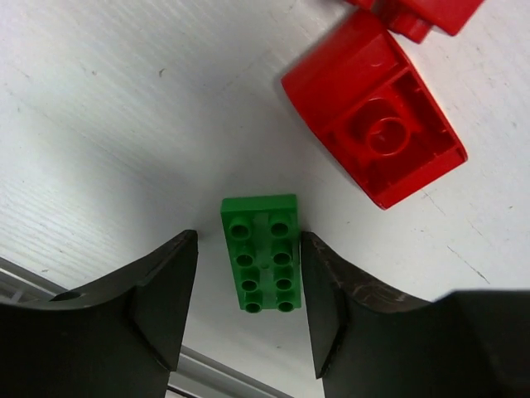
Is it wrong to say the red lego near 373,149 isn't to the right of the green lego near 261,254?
Yes.
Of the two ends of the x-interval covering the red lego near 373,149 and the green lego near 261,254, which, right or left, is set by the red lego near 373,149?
Right.
